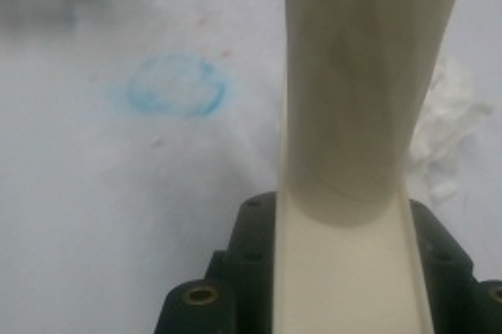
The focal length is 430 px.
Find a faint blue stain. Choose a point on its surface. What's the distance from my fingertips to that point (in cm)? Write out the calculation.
Where the fingertips would meet: pixel (329, 241), depth ~ 11.2 cm
Faint blue stain: pixel (176, 84), depth ~ 22.2 cm
Forward = object depth - fingertip depth = 22.2 - 11.2 = 11.0 cm
Right of the fingertips ~ -7.1 cm
Down from the fingertips ~ -7.5 cm
Distance = sqrt(forward**2 + right**2 + down**2) = sqrt(11.0**2 + (-7.1)**2 + (-7.5)**2) = 15.1 cm
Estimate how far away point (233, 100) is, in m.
0.221
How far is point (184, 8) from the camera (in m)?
0.252
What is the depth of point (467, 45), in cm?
26.9
